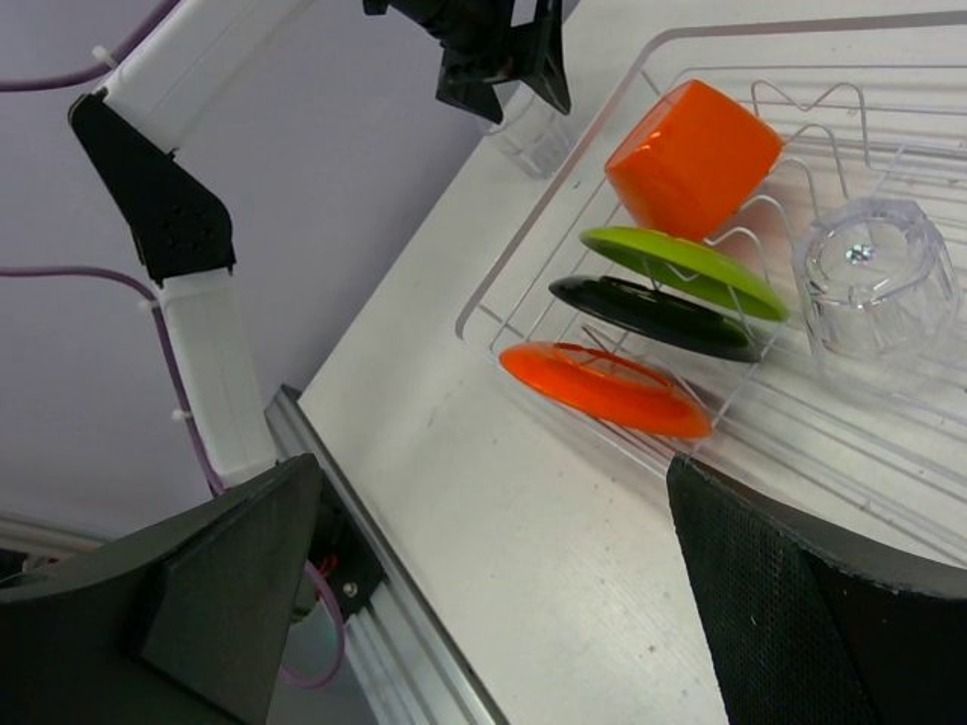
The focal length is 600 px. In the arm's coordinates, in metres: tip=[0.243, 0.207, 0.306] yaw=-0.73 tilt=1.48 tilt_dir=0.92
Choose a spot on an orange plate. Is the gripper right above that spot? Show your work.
Orange plate: pixel (612, 388)
Spot straight below the gripper: (805, 620)
Gap right in the image: about -0.049 m
Gap up in the image: about 0.120 m
Image right, in the arm's axes = (cos(yaw), sin(yaw)) = (cos(-0.73), sin(-0.73)) = (0.745, -0.667)
Image up, in the arm's axes = (-sin(yaw), cos(yaw)) = (0.667, 0.745)
Move = gap right * image right + gap up * image up = -0.049 * (0.745, -0.667) + 0.120 * (0.667, 0.745) = (0.044, 0.122) m
Goal = tip + move = (0.243, 0.207) + (0.044, 0.122) = (0.287, 0.329) m
Distance to move = sqrt(0.044^2 + 0.122^2) = 0.130 m
Lined up (within 0.02 m)? 0.130 >= 0.02, so no
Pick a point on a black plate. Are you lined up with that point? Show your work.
Black plate: pixel (667, 317)
Spot straight below the gripper: (805, 620)
Gap right in the image: about -0.009 m
Gap up in the image: about 0.156 m
Image right, in the arm's axes = (cos(yaw), sin(yaw)) = (cos(-0.73), sin(-0.73)) = (0.745, -0.667)
Image up, in the arm's axes = (-sin(yaw), cos(yaw)) = (0.667, 0.745)
Move = gap right * image right + gap up * image up = -0.009 * (0.745, -0.667) + 0.156 * (0.667, 0.745) = (0.097, 0.122) m
Goal = tip + move = (0.243, 0.207) + (0.097, 0.122) = (0.340, 0.329) m
Distance to move = sqrt(0.097^2 + 0.122^2) = 0.156 m
Lined up (within 0.02 m)? 0.156 >= 0.02, so no
